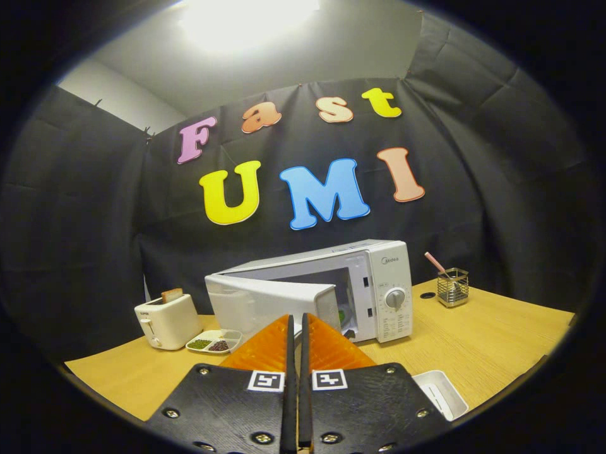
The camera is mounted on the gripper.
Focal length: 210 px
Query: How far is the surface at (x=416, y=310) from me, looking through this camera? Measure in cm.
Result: That's 48.0 centimeters.
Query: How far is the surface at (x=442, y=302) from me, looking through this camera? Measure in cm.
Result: That's 45.1 centimeters.
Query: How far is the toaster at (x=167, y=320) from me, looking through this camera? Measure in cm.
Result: That's 42.3 centimeters.
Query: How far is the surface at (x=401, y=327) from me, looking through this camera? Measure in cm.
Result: That's 33.5 centimeters.
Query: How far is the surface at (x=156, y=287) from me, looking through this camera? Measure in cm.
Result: That's 86.5 centimeters.
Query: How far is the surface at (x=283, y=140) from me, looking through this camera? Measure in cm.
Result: That's 88.7 centimeters.
